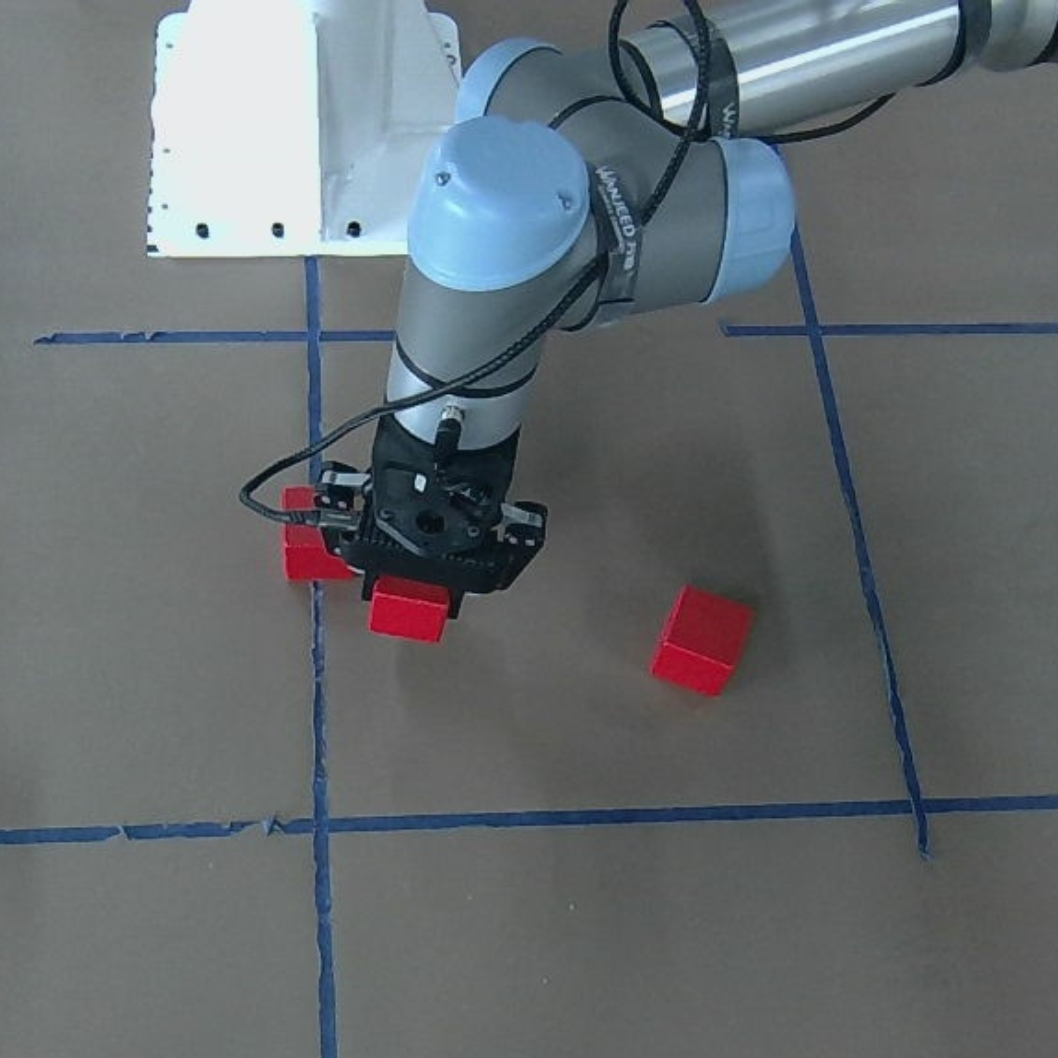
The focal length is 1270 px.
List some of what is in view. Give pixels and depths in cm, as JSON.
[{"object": "wrinkled vertical blue tape", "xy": [826, 397], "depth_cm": 99.7}]
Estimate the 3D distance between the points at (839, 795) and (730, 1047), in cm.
18.8
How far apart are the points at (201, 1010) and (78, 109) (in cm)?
76.2
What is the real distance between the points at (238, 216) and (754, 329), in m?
0.423
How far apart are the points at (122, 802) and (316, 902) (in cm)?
14.5
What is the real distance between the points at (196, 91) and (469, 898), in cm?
68.1
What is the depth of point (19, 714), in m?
0.855
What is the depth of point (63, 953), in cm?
79.0
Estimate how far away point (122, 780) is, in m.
0.843
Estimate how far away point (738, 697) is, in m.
0.886
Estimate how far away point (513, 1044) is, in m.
0.782
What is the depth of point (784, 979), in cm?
80.7
